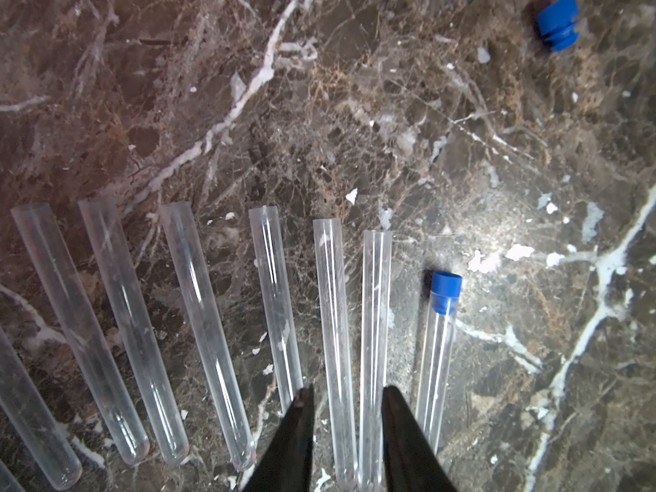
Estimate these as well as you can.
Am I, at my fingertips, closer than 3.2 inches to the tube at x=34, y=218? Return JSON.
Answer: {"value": false}
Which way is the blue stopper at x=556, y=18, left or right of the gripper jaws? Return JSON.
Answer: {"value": "right"}
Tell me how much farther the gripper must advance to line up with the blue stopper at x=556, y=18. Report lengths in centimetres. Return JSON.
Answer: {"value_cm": 10.4}
